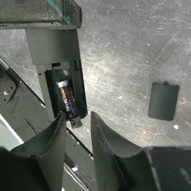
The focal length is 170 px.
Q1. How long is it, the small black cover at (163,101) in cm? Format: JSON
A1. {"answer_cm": 6.1}

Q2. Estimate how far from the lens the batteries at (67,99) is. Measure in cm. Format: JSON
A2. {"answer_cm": 14.4}

